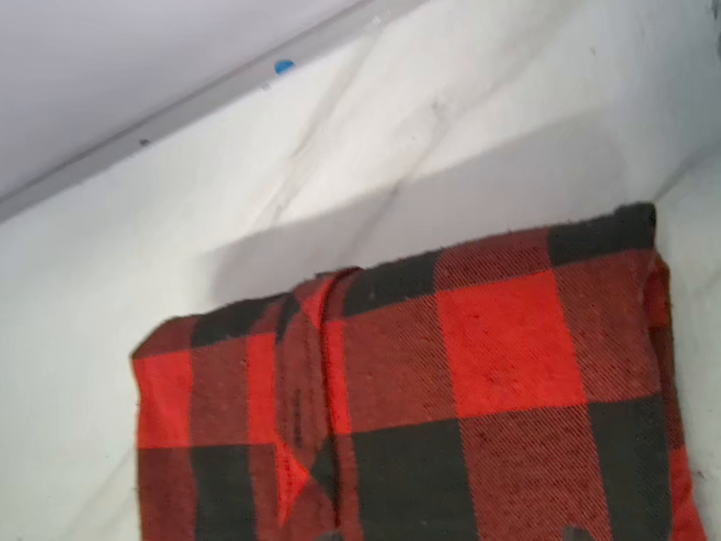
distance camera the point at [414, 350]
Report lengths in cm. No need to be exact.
I'd estimate 16 centimetres.

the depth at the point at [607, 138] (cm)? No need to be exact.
Looks like 18 centimetres.

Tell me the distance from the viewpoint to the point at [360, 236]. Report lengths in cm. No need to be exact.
About 24 centimetres from the camera.

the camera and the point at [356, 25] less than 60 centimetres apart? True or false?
True

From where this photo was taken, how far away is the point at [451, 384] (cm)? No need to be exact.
Maybe 15 centimetres.

